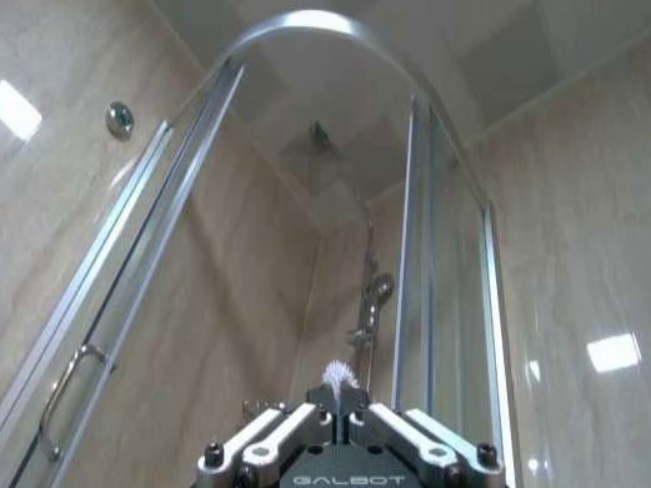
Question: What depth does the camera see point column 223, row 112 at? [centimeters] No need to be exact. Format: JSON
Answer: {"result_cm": 117}

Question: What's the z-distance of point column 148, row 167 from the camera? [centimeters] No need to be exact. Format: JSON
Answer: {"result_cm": 143}

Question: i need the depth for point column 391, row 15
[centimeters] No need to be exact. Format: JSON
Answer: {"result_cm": 156}

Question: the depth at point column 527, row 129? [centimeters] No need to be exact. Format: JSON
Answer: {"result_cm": 163}

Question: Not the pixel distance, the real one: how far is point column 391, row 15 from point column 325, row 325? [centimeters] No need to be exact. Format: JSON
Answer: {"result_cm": 98}

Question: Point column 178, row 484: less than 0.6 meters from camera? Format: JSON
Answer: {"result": false}

